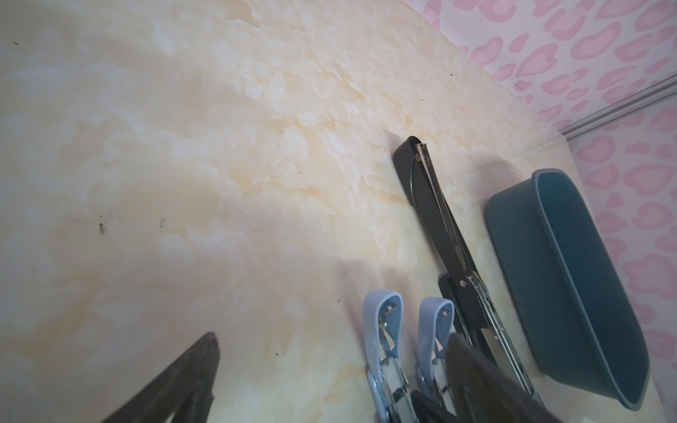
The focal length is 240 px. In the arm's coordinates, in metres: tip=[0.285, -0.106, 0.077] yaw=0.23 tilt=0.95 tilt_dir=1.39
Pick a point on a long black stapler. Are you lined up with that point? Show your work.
Long black stapler: pixel (478, 323)
Spot straight below the gripper: (272, 334)
Offset right in the image ≈ 0.189 m
Offset up in the image ≈ 0.002 m
Image right, in the arm's axes = (cos(yaw), sin(yaw)) = (cos(0.23), sin(0.23)) = (0.974, 0.228)
Image up, in the arm's axes = (-sin(yaw), cos(yaw)) = (-0.228, 0.974)
Move = offset right × image right + offset up × image up = 0.189 × (0.974, 0.228) + 0.002 × (-0.228, 0.974) = (0.184, 0.045) m
New position = tip + move = (0.285, -0.106) + (0.184, 0.045) = (0.469, -0.061) m
Length of the move = √(0.184² + 0.045²) = 0.189 m
Lined up (within 0.02 m)? 0.189 ≥ 0.02, so no
